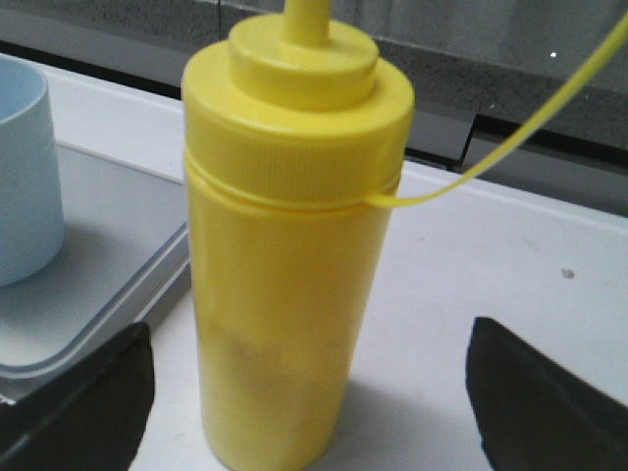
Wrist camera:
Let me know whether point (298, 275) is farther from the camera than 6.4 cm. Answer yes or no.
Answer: yes
